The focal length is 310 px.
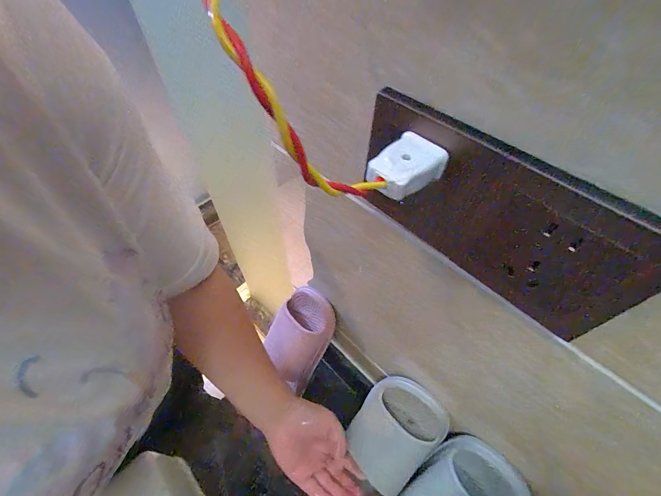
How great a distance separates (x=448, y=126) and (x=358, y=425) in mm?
419

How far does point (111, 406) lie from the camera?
234mm

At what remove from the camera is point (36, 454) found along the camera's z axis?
19.1 cm

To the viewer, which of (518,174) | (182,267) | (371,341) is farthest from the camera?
(371,341)

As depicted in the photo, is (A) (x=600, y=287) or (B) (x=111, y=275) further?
(B) (x=111, y=275)

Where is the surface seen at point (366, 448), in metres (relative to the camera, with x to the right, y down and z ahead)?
(0.051, 0.279, 0.428)

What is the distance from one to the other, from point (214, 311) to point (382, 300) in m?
0.216

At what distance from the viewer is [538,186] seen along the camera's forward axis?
0.153 metres

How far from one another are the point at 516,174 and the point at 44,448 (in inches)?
12.69

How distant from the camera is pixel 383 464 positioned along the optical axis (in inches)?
16.31

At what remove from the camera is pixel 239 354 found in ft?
1.349

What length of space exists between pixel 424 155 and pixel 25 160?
0.719ft

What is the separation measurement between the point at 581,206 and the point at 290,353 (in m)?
0.448

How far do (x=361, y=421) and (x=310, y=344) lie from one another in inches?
5.19

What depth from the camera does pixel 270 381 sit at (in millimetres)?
418

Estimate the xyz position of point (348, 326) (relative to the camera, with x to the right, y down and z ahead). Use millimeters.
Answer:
(28, 122, 478)

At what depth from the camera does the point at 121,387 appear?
0.241 metres

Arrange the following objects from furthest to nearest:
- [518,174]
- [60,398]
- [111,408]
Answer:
[111,408]
[60,398]
[518,174]

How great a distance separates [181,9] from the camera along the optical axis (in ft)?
0.691

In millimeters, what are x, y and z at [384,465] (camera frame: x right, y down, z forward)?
(72, 292, 413)

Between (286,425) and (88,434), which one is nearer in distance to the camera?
(88,434)

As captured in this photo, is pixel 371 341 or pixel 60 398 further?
pixel 371 341

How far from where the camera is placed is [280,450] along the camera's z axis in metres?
0.408
